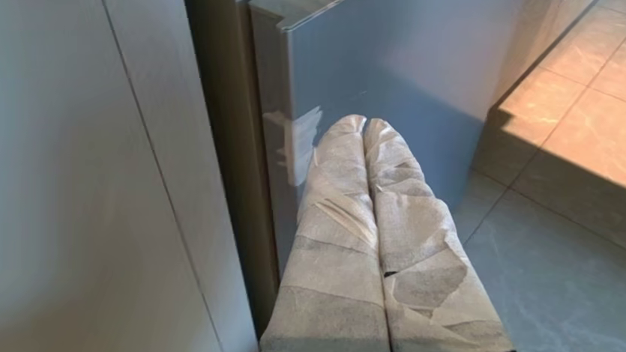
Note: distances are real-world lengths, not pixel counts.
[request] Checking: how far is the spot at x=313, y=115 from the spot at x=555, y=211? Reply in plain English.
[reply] roughly 997 mm
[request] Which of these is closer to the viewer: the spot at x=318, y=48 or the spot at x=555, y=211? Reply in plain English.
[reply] The spot at x=318, y=48 is closer to the camera.
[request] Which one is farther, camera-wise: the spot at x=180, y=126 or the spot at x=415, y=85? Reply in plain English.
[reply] Probably the spot at x=415, y=85.
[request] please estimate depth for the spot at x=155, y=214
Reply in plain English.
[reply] I'd estimate 490 mm.
